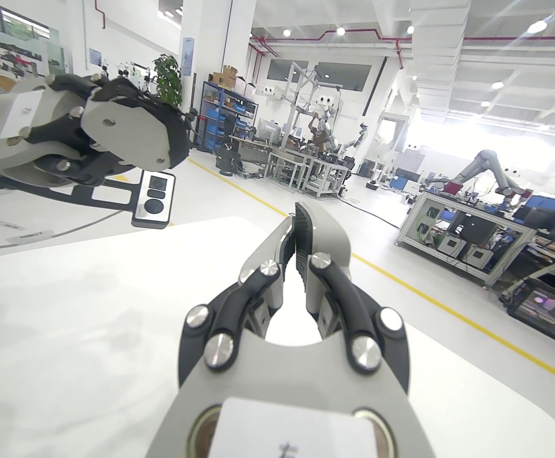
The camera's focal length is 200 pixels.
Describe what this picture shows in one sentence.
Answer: A gray robotic gripper points out over a white surface, with another robot arm at the left and a bright lab full of workbenches and equipment behind.
What's the 3D distance the table at x=86, y=282 to pixel x=484, y=130 in feet? Reply in plain English.
Answer: I get 25.3 ft.
Depth of pixel x=360, y=335 from the viewer in feet? Reply in plain English.
Answer: About 0.2 ft from the camera.
What's the straight distance from pixel x=385, y=242 over to pixel x=434, y=160 in feet? Reply in plain English.
Answer: 14.0 ft or so.
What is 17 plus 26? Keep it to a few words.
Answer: It's 43
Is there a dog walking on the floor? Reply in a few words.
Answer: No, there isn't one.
Relative to the camera, is the table at x=86, y=282 nearer than pixel x=179, y=436?
Answer: Nope
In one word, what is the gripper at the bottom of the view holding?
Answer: Nothing
